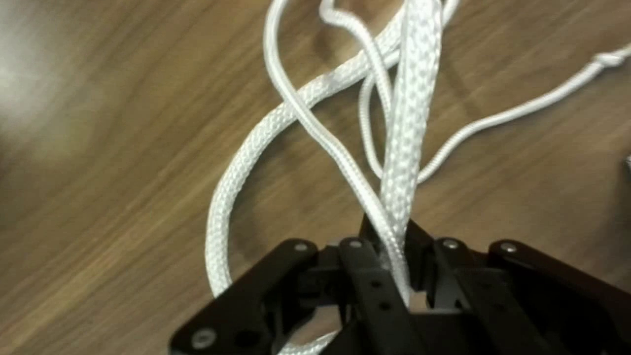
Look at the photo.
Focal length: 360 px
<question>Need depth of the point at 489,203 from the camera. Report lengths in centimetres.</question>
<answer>25.9 cm</answer>
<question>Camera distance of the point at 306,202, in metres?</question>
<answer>0.250 m</answer>
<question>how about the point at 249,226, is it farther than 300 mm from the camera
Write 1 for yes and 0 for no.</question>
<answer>0</answer>
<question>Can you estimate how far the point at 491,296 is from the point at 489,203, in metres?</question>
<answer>0.185 m</answer>
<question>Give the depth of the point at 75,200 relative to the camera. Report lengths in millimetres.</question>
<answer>242 mm</answer>
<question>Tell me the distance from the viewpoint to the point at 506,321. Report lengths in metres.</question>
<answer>0.083 m</answer>
